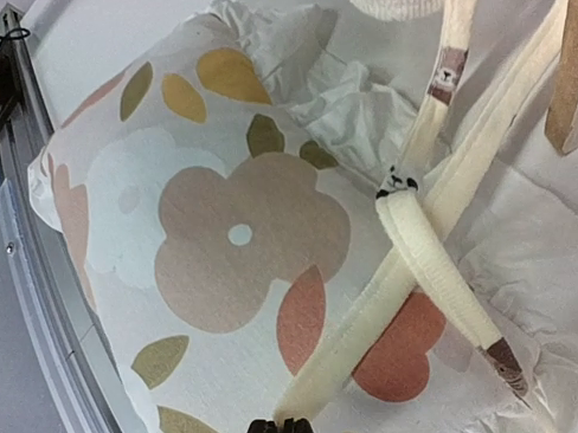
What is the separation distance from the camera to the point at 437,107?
0.142 m

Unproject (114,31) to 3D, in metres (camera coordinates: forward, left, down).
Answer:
(0.327, 0.161, -0.173)

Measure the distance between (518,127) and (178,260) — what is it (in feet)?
0.486

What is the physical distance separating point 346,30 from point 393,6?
0.104 metres

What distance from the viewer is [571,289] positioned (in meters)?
0.108

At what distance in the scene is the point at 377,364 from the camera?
0.103 m

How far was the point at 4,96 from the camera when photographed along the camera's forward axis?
0.380 meters

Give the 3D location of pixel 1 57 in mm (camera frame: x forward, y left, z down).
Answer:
(401, 362, -205)

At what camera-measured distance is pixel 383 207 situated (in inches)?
4.45

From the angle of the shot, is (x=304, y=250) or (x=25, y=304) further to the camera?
(x=25, y=304)

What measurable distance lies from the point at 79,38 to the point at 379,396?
426 millimetres

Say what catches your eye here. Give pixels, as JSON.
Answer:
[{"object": "cream tie string", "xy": [441, 185]}]

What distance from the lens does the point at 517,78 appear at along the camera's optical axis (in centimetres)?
12.1

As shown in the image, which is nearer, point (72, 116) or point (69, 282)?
point (72, 116)

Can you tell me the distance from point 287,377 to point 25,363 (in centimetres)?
26.2

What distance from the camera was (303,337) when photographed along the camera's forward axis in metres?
0.107

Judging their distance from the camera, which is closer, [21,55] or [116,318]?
[116,318]

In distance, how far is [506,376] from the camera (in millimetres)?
102
